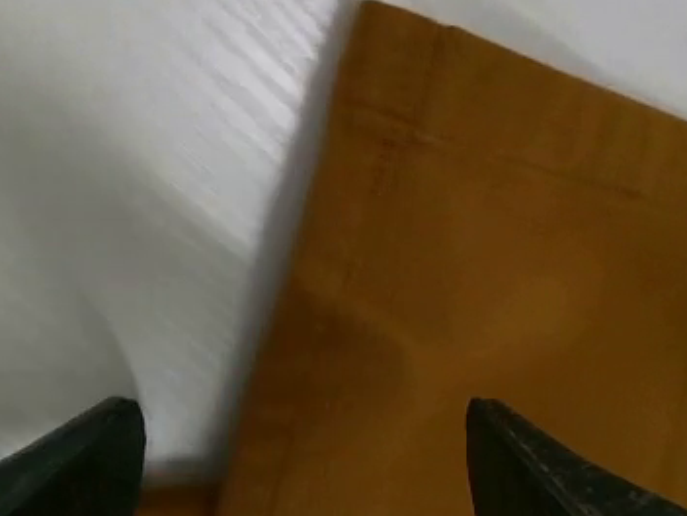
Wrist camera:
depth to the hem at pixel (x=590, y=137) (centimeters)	16.6
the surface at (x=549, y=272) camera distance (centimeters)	17.2
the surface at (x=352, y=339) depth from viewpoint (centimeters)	15.6
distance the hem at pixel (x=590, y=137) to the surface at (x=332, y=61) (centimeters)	6.1
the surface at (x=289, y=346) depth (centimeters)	15.4
